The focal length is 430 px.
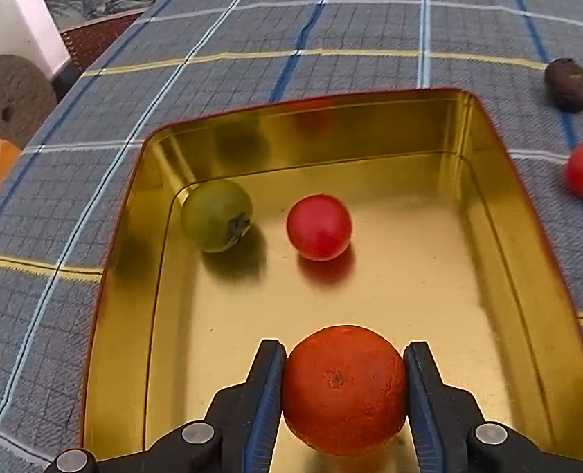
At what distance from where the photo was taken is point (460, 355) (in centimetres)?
16.8

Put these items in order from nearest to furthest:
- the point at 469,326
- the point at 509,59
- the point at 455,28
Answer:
1. the point at 469,326
2. the point at 509,59
3. the point at 455,28

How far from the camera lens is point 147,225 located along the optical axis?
0.206 m

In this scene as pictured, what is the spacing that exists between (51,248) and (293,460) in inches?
7.95

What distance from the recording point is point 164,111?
30.9 cm

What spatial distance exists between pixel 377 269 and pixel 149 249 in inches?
4.44

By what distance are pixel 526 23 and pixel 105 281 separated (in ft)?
1.303

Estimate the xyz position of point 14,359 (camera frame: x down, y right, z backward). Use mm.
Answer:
(71, -167, -207)

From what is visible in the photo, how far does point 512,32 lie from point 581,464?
0.364 meters

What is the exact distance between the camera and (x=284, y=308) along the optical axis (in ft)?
0.647

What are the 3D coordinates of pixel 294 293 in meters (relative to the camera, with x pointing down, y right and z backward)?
(0.027, 0.001, -0.201)

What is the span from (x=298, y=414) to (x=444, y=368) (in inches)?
3.49

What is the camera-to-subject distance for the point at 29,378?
0.647 feet

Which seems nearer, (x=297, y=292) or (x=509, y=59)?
(x=297, y=292)

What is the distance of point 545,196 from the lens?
0.674ft

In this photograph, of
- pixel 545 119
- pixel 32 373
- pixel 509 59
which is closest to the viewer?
pixel 32 373

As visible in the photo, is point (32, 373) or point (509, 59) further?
point (509, 59)

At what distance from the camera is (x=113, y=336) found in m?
0.163

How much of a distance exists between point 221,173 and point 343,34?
0.613 feet

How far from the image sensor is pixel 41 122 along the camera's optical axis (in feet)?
4.349

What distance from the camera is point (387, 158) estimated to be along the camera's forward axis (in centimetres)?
23.5

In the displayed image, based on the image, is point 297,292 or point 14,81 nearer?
point 297,292

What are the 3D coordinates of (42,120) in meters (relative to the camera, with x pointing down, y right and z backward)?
(-0.419, -0.922, -1.330)
